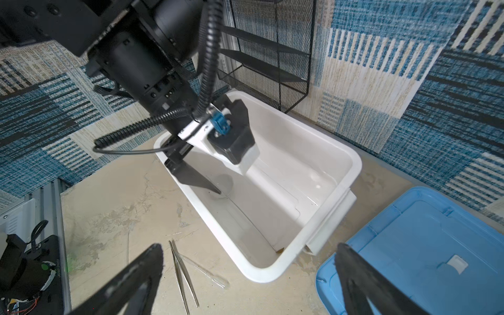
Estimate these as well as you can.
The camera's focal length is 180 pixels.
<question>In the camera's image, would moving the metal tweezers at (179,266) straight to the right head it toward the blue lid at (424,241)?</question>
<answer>Yes</answer>
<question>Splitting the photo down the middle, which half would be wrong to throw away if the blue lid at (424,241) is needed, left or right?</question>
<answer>Right</answer>
